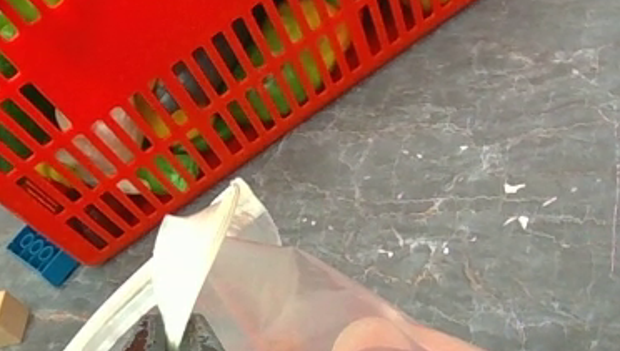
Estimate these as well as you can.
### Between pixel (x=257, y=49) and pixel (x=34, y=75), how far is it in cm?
14.8cm

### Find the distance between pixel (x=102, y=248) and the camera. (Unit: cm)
49.7cm

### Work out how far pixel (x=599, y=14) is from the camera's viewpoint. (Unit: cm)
49.6cm

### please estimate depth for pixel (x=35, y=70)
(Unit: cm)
38.9cm

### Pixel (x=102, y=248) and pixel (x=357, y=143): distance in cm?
19.1cm

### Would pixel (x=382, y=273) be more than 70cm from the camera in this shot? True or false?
False

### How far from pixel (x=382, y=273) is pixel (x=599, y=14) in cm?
21.9cm

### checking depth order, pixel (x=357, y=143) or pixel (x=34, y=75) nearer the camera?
Pixel (x=34, y=75)

